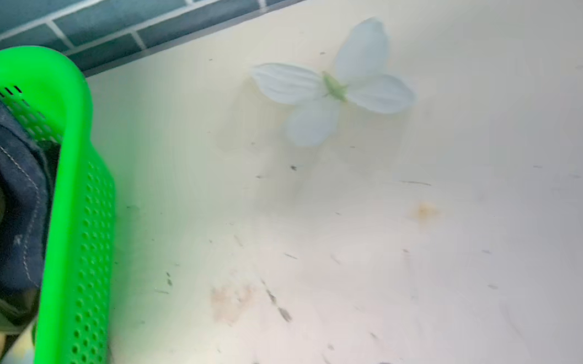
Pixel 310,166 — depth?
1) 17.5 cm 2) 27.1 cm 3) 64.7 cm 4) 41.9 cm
2

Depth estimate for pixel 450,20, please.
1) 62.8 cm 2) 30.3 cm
2

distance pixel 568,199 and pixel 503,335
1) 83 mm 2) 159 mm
1

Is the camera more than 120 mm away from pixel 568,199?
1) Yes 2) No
1

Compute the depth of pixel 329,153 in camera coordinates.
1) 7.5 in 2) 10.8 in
2

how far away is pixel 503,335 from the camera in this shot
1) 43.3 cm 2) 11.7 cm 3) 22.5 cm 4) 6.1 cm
3

